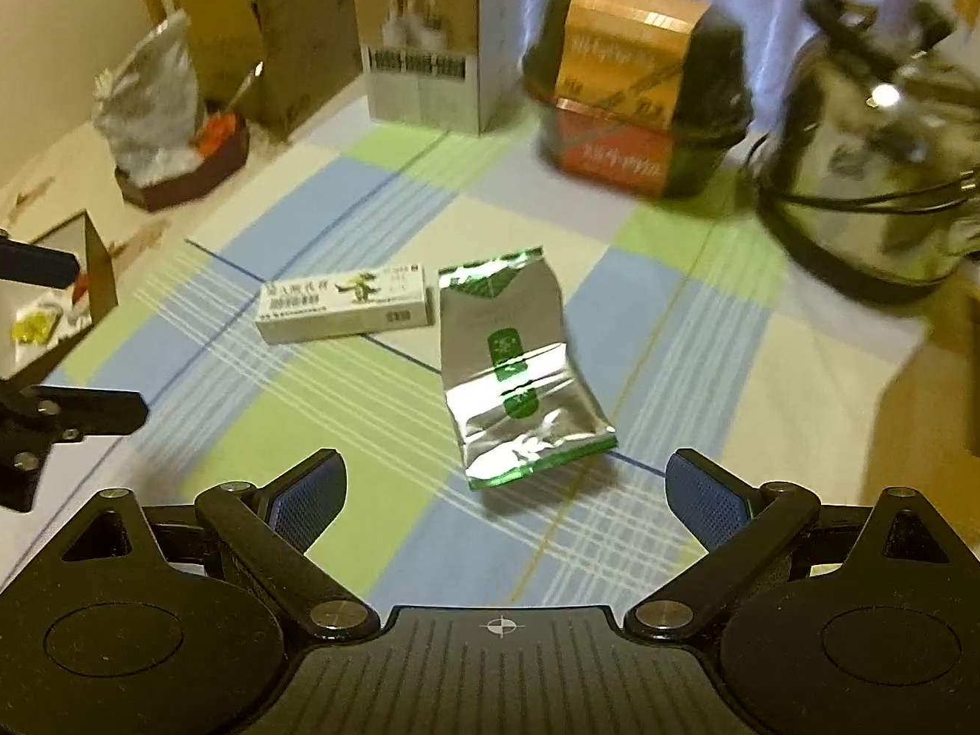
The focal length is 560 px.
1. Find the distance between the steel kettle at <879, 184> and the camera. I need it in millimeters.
roughly 349 mm
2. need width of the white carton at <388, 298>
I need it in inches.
roughly 1.8 in
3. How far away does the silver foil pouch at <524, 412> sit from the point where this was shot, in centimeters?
roughly 29.3 cm
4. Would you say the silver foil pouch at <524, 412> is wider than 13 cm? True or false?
false
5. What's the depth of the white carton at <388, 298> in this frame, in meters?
roughly 0.385 m
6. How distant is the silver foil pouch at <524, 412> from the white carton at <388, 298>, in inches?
roughly 5.7 in
